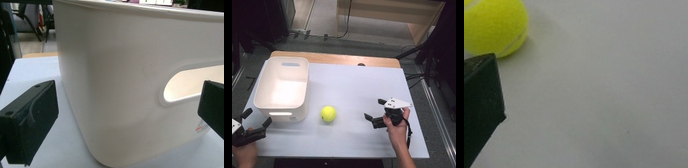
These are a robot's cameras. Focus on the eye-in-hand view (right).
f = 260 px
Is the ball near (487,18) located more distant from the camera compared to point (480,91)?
Yes.
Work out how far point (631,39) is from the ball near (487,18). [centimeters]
About 13.0 cm.
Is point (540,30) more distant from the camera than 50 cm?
No.
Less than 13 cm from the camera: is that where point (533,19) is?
No.
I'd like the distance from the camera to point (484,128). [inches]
About 3.3 in.
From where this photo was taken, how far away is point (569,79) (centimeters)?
About 22.9 cm.
